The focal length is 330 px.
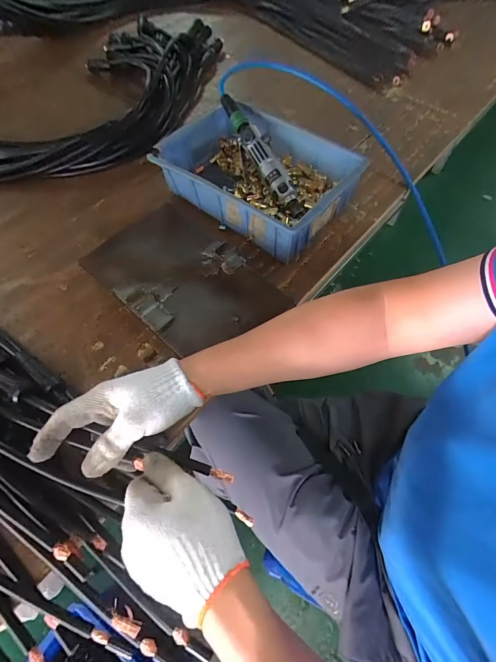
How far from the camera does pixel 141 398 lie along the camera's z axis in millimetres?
330

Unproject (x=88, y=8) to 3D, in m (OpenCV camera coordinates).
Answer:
(-0.376, -0.758, 0.778)

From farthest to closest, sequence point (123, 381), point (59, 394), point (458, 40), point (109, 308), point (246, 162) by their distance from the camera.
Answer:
point (458, 40) → point (246, 162) → point (109, 308) → point (59, 394) → point (123, 381)

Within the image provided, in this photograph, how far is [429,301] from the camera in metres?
0.335

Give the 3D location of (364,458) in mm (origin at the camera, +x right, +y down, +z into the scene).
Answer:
(175, 191, 496)

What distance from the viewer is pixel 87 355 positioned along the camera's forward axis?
455mm

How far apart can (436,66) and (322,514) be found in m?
1.044

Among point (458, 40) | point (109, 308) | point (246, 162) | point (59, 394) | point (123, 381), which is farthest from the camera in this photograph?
point (458, 40)

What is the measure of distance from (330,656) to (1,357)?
1081mm

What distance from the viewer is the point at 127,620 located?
0.303 metres

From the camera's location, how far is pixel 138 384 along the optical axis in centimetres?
34.2

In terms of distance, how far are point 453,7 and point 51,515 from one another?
4.607ft

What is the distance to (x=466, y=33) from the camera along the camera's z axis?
2.863 feet

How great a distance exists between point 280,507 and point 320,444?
0.381 feet

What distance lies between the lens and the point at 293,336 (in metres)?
0.359

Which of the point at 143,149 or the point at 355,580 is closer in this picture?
the point at 355,580

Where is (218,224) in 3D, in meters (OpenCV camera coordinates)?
(-0.050, -0.180, 0.560)

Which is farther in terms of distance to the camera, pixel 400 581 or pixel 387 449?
pixel 387 449

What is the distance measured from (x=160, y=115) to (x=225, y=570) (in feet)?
2.428

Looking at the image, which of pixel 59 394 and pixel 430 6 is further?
pixel 430 6

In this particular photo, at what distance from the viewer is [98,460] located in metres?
0.322

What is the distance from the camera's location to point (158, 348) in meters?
0.455

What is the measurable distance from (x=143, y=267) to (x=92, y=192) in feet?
0.705
